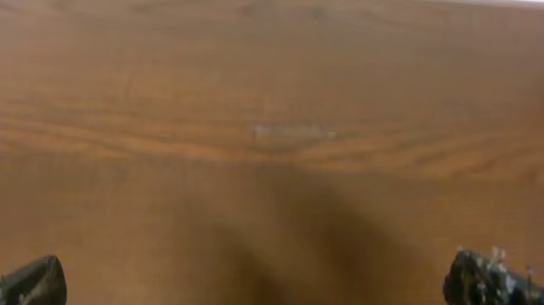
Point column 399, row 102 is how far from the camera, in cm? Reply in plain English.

Looking through the camera, point column 399, row 102 is about 41.4 centimeters away.

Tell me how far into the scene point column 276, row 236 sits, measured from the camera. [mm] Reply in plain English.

Point column 276, row 236 has a depth from the camera of 291 millimeters.

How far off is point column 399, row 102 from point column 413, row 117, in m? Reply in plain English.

A string stretched from point column 413, row 117 to point column 399, row 102 would measure 0.024 meters.

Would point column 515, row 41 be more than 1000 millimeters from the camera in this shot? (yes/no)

no

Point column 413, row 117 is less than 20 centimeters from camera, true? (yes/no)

no

